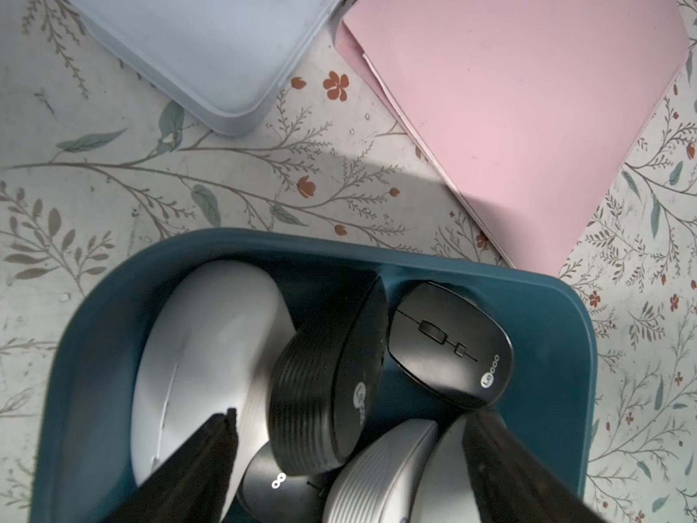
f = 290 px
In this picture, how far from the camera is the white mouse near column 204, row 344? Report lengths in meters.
0.113

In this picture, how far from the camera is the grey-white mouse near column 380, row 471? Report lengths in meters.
0.140

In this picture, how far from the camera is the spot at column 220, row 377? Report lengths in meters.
0.114

